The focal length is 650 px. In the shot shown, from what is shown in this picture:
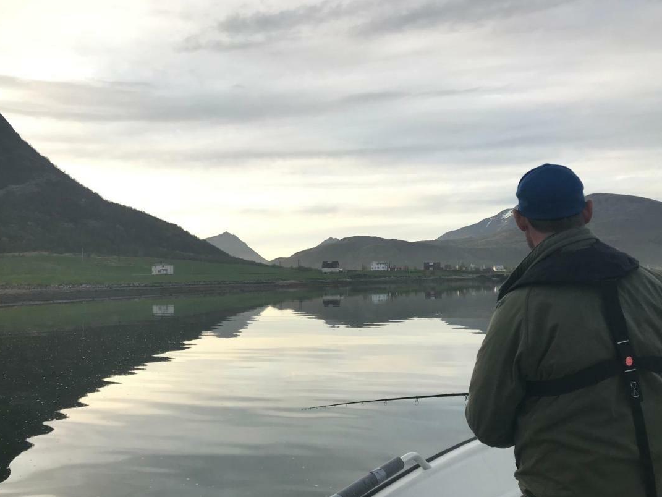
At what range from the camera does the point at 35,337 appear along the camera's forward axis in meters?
26.8

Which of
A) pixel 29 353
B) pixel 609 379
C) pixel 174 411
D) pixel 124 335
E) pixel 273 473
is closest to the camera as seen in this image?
pixel 609 379

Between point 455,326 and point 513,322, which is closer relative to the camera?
point 513,322

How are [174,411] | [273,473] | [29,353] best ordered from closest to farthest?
[273,473], [174,411], [29,353]

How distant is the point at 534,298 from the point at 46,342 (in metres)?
25.5

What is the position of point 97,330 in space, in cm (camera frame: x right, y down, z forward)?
(-1085, 381, 2997)

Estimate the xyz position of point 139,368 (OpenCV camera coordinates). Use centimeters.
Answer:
(-534, 336, 1799)

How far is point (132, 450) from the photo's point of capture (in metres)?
9.69

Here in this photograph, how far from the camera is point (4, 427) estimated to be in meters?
11.4

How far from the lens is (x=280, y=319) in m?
35.2

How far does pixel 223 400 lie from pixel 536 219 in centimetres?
1132

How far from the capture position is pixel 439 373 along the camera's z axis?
1674 cm

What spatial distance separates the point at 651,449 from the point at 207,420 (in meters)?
10.0

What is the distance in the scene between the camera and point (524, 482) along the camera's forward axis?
8.99ft

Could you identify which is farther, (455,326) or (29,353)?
(455,326)

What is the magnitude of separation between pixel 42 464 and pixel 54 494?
1372 millimetres

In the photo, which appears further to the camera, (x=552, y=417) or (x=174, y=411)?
(x=174, y=411)

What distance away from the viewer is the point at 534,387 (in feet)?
8.67

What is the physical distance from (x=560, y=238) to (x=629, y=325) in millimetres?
449

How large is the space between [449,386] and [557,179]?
12.7 m

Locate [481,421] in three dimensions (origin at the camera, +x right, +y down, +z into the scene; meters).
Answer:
(0.65, 0.75, 2.78)

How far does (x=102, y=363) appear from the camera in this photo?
19194 millimetres

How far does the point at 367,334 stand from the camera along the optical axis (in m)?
26.7
